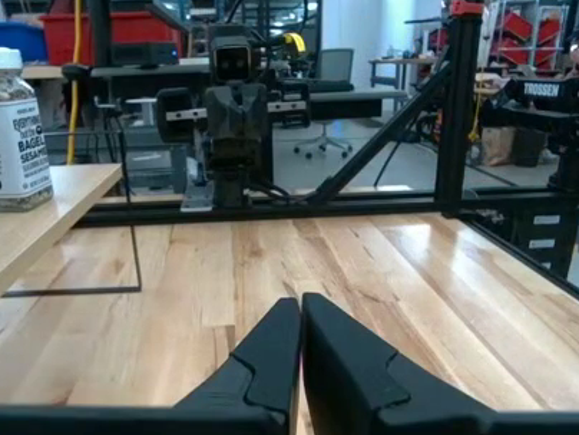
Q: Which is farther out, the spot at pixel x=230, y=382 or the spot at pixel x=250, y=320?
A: spot at pixel x=250, y=320
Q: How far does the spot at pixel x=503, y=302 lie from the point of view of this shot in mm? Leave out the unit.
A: 534
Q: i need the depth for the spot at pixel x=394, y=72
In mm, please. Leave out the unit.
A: 5672
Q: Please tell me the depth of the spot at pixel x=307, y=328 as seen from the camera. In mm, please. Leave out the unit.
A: 87
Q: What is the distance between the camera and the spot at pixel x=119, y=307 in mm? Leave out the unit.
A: 511
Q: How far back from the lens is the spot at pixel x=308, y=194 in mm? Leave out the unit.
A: 841
